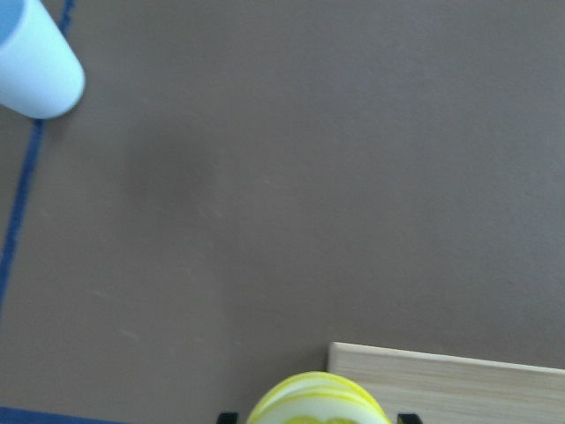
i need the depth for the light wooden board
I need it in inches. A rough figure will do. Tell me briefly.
About 9 inches from the camera.
